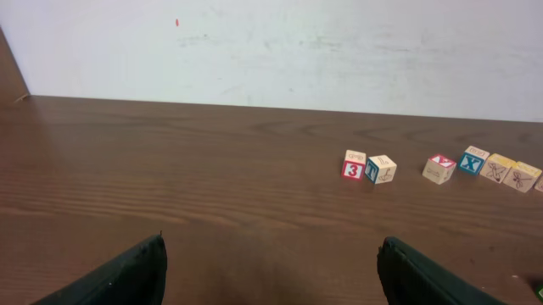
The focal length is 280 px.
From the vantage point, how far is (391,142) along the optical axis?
506 mm

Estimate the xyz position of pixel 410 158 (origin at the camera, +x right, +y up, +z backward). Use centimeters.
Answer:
(23.1, -1.0, -46.3)

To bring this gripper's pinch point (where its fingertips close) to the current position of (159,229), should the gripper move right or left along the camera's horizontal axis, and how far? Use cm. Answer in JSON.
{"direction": "left", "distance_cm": 13.0}

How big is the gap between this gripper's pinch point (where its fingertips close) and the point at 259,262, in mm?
203

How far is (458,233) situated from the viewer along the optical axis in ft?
1.071

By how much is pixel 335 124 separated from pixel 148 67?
1.341 feet

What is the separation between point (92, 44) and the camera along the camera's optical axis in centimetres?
56.0

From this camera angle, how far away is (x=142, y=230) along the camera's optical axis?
31.1 centimetres

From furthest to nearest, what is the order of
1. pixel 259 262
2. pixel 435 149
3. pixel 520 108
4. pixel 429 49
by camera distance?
1. pixel 520 108
2. pixel 429 49
3. pixel 435 149
4. pixel 259 262

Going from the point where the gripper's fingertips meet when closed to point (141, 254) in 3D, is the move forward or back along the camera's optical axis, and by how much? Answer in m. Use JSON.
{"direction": "back", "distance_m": 0.017}

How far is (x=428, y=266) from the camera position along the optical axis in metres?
0.070

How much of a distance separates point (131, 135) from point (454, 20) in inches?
24.85

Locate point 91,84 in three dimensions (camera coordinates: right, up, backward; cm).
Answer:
(-40.6, 15.3, -60.7)

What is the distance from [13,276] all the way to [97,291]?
299mm

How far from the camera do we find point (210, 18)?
521mm

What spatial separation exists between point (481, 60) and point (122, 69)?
0.740 metres

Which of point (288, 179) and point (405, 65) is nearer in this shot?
point (288, 179)

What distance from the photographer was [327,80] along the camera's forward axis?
0.577 metres

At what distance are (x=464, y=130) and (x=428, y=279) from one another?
2.008 ft

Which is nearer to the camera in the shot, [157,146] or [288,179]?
[288,179]

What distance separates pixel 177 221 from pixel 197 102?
35.4cm

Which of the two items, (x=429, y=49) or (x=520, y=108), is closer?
(x=429, y=49)

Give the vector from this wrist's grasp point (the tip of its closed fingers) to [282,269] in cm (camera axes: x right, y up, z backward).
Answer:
(1.0, -8.4, -18.1)

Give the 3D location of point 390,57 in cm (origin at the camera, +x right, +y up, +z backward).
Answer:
(23.4, 19.2, -54.7)

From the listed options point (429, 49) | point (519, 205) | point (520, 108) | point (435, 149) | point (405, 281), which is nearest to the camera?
point (405, 281)

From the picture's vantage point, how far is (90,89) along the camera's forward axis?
2.014ft

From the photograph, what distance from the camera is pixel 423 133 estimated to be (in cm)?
54.5
